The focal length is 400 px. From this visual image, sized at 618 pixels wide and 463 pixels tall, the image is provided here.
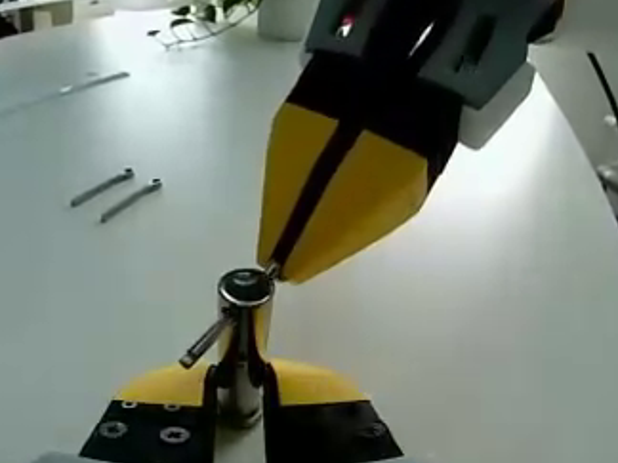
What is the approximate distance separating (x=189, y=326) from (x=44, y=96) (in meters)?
0.36

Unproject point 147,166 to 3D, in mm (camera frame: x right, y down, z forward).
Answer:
(-111, -44, 262)

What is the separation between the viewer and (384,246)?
0.23 m

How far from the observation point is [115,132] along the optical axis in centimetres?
30.2

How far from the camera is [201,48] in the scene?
0.61 m

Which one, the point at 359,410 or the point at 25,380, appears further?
the point at 25,380

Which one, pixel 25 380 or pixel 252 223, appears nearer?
pixel 25 380

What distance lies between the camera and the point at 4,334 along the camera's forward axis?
0.13 m

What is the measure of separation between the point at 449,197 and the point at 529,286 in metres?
0.10

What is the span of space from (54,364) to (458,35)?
18.5cm

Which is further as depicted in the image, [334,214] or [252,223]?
[252,223]

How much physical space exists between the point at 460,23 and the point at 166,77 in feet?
1.39

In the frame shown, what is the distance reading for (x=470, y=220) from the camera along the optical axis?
265 millimetres

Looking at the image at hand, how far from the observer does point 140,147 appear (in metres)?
0.28

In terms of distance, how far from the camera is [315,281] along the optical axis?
196 mm

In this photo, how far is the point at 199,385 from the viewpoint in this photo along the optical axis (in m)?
0.10

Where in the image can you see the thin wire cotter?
(203, 340)

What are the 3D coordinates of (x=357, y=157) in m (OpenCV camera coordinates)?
(0.013, -0.020, 0.108)
